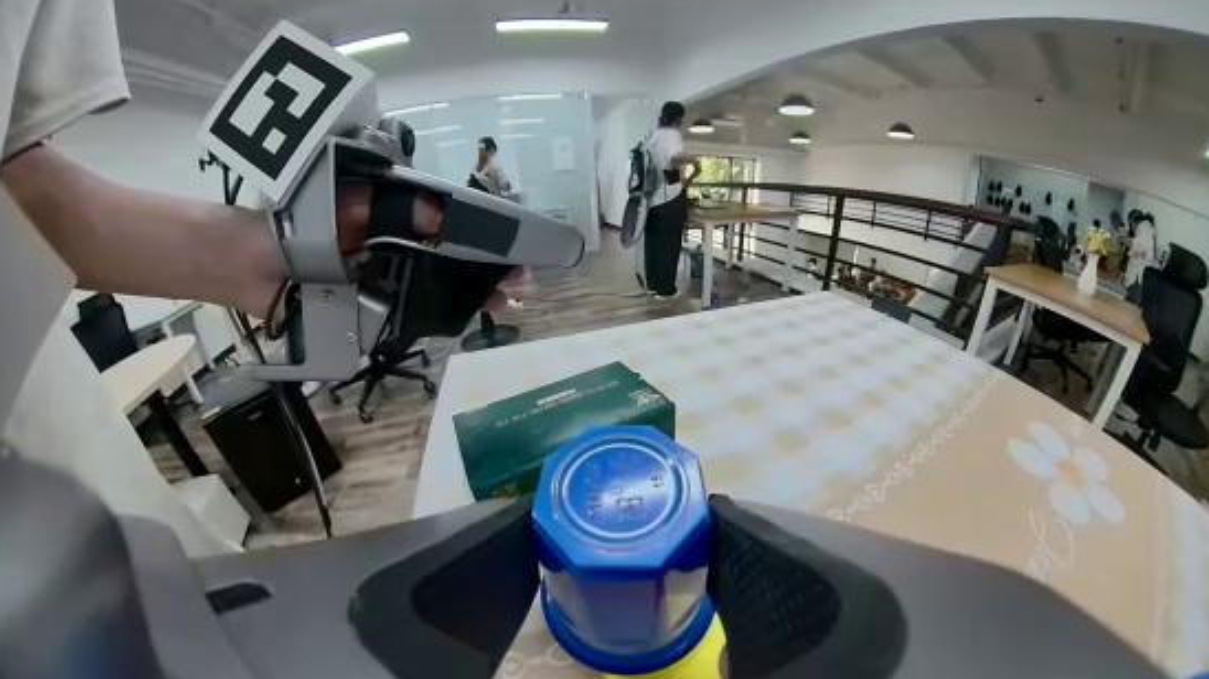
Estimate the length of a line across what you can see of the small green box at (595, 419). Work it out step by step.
True span ≈ 15.1 cm
Endpoints: (465, 463), (666, 396)
Apparent span = √((666 − 465)² + (463 − 396)²) = 212 px
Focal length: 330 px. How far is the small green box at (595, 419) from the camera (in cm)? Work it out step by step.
Distance = focal length × true span ÷ apparent span = 330 × 15.1 ÷ 212 = 23.5 cm
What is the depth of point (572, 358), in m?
0.471
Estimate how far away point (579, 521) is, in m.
0.077
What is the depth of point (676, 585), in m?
0.074
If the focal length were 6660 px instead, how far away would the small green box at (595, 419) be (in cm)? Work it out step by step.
Distance = focal length × true span ÷ apparent span = 6660 × 15.1 ÷ 212 = 474.4 cm
